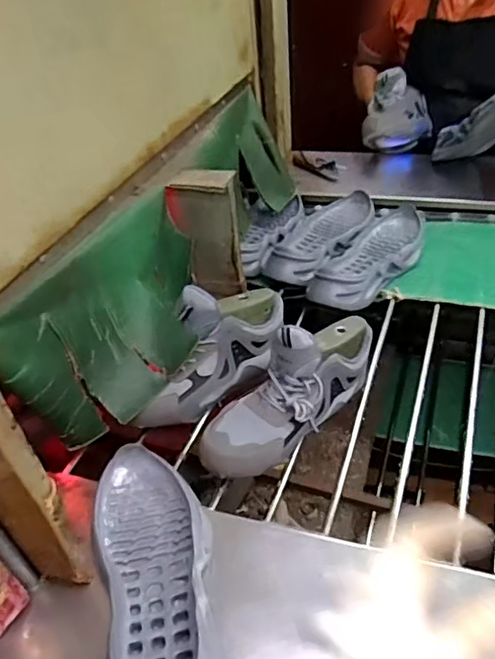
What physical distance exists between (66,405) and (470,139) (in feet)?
3.10

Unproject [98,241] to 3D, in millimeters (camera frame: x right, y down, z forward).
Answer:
(-181, -99, 674)

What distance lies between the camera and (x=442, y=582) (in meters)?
0.47

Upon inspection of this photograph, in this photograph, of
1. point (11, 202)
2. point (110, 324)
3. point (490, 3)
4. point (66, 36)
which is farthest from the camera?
point (490, 3)

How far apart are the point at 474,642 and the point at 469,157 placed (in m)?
1.15

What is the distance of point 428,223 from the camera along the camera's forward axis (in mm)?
1123

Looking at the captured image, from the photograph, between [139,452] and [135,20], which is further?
[135,20]

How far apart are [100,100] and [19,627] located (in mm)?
588

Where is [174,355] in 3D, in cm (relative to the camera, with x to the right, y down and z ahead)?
(-9.8, 4.1, 71.4)

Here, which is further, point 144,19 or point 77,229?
point 144,19

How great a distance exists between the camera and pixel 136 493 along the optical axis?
1.894 ft

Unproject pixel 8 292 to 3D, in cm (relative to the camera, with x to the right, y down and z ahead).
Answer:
(-24.6, -3.3, 56.0)

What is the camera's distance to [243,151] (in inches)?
42.95

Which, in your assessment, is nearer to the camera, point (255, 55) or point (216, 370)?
point (216, 370)

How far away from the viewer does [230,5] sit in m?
0.99

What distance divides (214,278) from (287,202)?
358 mm

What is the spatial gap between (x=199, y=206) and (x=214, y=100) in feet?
0.80

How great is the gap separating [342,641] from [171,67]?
2.532ft

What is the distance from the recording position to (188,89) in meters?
0.88

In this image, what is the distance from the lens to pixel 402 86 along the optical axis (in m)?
1.32

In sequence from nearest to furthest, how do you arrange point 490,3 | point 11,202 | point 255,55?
point 11,202, point 255,55, point 490,3

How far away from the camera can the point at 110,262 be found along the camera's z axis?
0.70 metres

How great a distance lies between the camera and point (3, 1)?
532 millimetres
